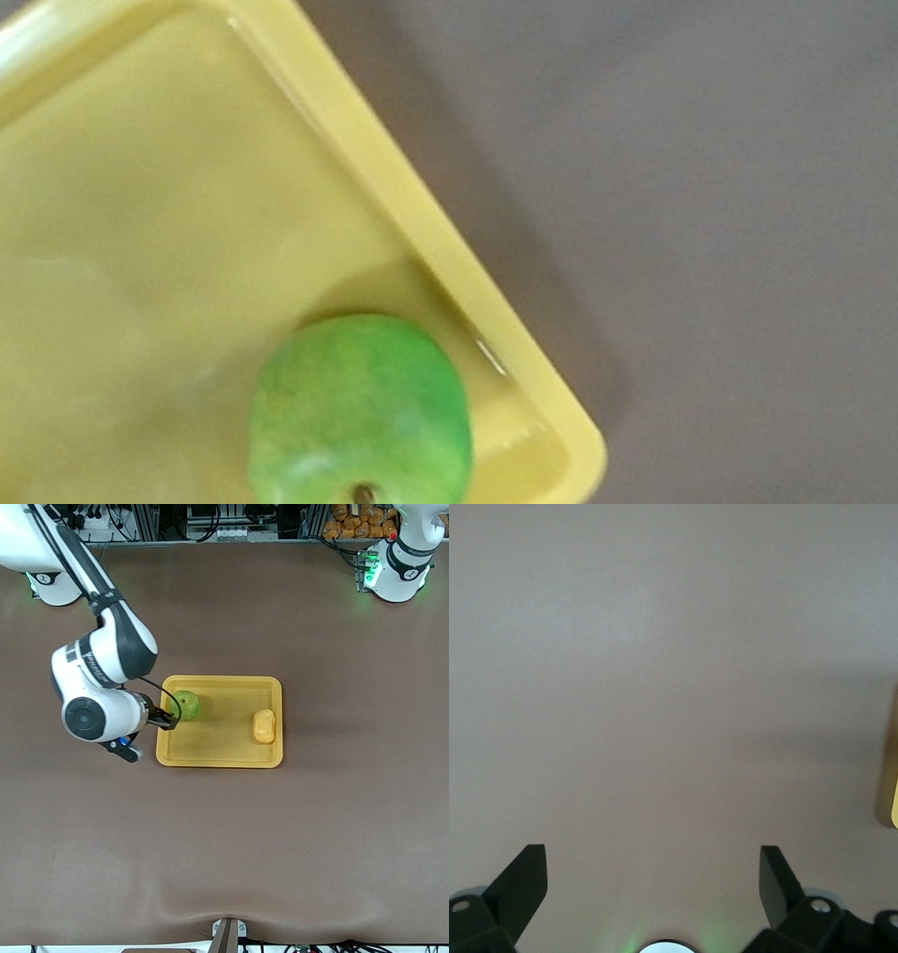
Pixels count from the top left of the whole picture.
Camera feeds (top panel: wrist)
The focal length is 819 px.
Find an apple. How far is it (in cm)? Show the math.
Position in the image: (359, 432)
Edges: (250, 434), (472, 434)
Size in pixels = 472 - 250 = 222 px
Real size ≈ 7.3 cm
Depth = focal length × real size / size in pixels = 819 × 7.3 / 222 = 26.9 cm
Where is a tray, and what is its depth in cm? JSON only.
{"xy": [73, 242], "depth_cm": 27.5}
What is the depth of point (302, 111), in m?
0.260
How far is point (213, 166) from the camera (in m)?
0.266
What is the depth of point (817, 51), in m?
0.275
